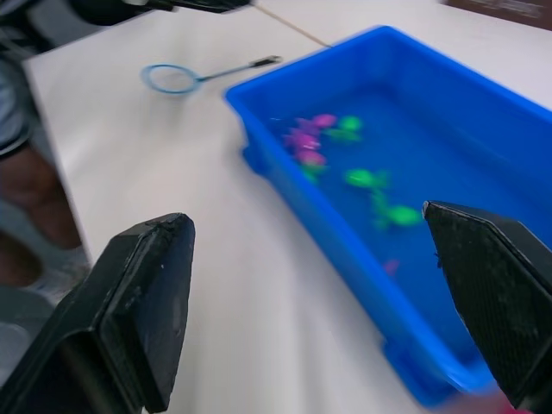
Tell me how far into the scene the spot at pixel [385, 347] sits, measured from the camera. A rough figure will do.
around 22 centimeters
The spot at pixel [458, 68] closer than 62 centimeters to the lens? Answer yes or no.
yes
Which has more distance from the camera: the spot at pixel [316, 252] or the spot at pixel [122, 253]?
the spot at pixel [316, 252]
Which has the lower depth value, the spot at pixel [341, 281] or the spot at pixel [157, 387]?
the spot at pixel [157, 387]
